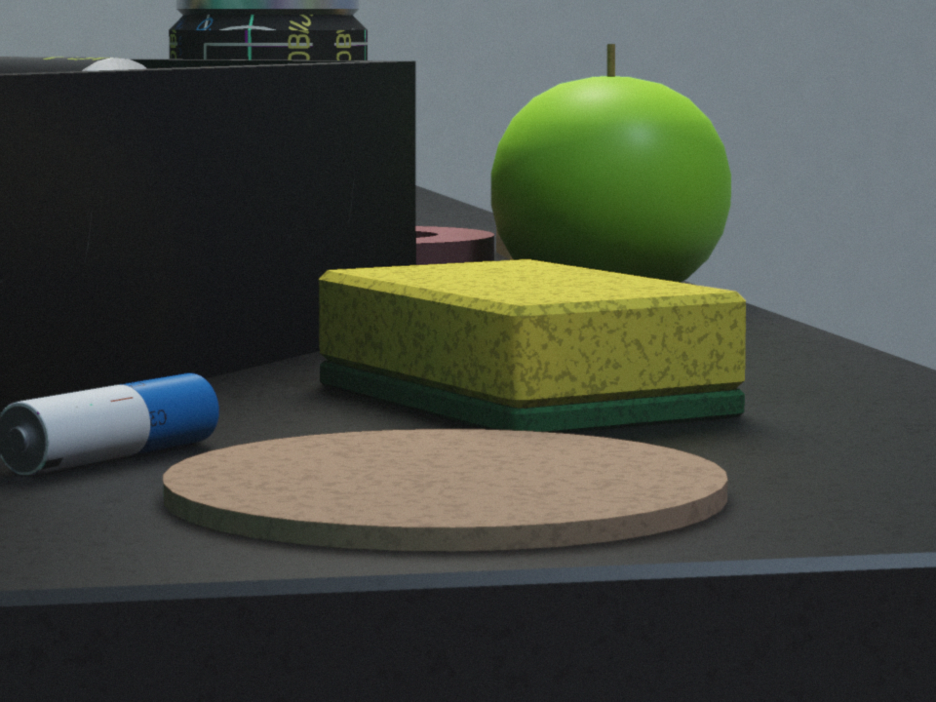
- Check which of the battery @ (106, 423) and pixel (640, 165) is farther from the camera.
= pixel (640, 165)
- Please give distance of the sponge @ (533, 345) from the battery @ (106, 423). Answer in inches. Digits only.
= 3.6
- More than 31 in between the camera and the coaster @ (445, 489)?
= No
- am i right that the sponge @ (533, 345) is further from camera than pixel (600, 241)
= No
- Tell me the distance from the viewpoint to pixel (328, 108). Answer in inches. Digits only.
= 27.1
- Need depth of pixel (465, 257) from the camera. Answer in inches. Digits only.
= 31.8
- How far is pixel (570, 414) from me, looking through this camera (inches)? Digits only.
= 21.8
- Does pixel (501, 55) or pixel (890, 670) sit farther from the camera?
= pixel (501, 55)
